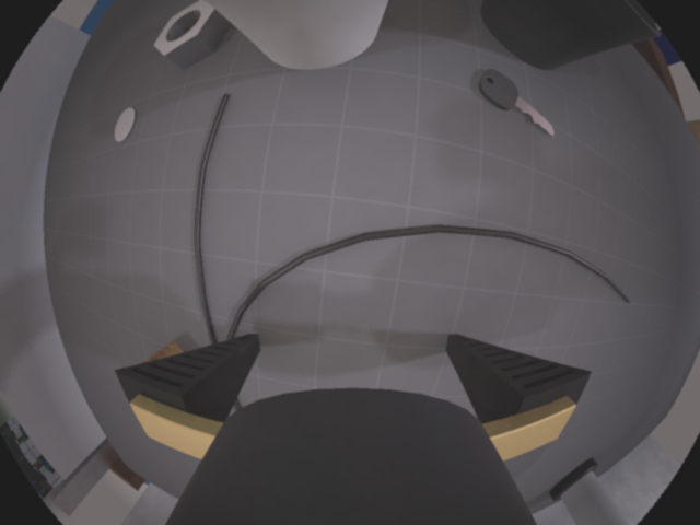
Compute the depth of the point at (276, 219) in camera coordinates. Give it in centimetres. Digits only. 10.0
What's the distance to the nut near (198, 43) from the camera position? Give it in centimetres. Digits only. 7.1
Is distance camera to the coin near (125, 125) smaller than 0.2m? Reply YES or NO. YES
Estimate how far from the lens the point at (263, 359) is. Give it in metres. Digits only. 0.113
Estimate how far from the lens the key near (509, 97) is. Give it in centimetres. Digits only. 8.1
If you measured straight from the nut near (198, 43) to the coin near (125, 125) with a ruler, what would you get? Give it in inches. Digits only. 3.0
